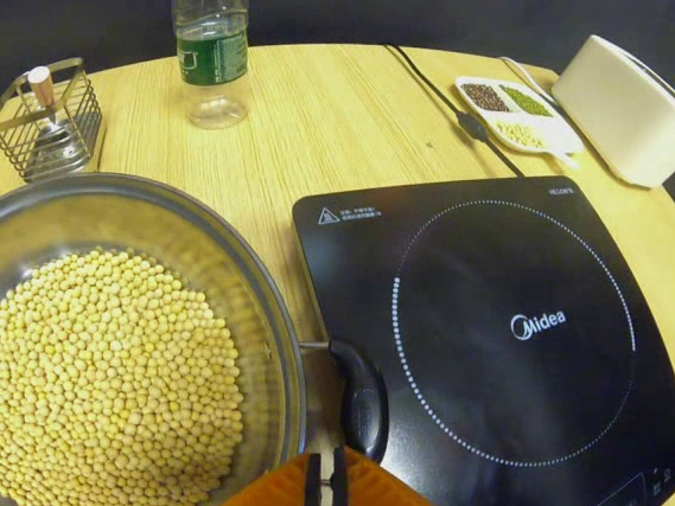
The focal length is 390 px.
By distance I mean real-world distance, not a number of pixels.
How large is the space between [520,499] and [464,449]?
53 mm

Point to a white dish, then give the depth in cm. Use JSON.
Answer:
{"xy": [515, 114], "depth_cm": 40.0}

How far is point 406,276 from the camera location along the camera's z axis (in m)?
0.21

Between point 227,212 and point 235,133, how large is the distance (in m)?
0.11

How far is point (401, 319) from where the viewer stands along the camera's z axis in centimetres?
19.5

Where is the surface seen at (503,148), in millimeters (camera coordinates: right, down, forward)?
(179, -130, 368)

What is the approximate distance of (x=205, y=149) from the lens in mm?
311

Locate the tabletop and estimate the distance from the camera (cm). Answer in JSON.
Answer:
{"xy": [316, 120], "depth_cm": 35.4}

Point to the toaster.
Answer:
[630, 126]

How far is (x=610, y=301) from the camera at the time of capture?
22.1 cm

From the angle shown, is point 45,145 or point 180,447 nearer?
point 180,447

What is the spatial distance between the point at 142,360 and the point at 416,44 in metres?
0.62

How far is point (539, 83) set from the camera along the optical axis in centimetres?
52.0

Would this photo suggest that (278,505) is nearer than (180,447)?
Yes

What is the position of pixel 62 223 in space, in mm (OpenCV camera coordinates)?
(-176, -26, 197)

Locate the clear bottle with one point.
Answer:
[211, 31]

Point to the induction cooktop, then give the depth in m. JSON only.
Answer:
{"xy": [505, 345], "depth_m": 0.194}

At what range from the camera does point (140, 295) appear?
0.21 m

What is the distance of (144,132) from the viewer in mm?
318

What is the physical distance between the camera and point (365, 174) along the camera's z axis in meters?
0.32

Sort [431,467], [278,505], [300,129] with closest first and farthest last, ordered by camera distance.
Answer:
[278,505] < [431,467] < [300,129]

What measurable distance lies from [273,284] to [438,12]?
1.852 ft

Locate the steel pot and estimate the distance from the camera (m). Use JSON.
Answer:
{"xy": [90, 369], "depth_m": 0.178}
